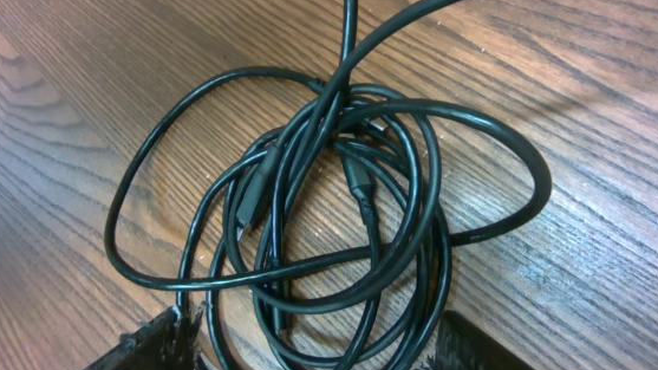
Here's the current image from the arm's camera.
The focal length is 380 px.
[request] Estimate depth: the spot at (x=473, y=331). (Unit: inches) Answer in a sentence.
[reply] The z-distance from the camera to the spot at (x=473, y=331) is 3.1 in.
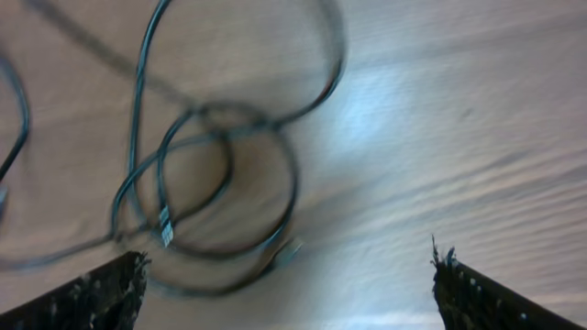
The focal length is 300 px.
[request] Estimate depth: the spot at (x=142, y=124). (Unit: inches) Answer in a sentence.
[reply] The z-distance from the camera to the spot at (x=142, y=124) is 9.6 in.
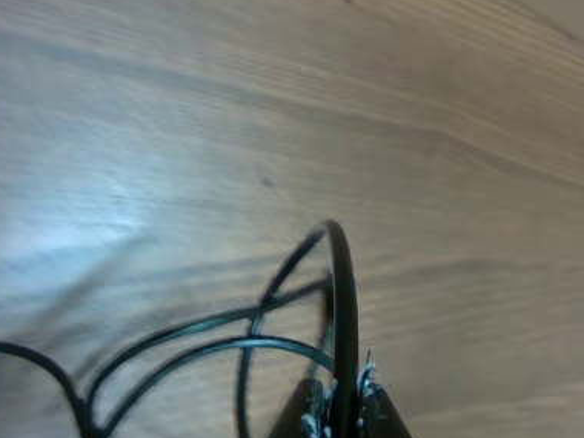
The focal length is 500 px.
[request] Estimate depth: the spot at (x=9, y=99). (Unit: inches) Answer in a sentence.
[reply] The z-distance from the camera to the spot at (x=9, y=99) is 9.8 in.
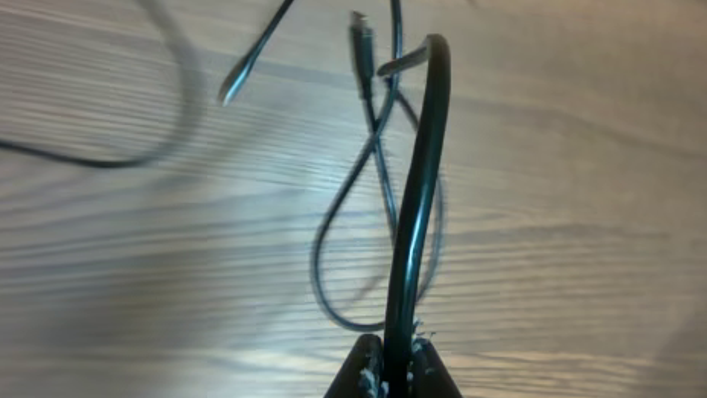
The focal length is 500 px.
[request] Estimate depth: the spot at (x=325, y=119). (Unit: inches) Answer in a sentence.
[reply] The z-distance from the camera to the spot at (x=325, y=119) is 14.5 in.
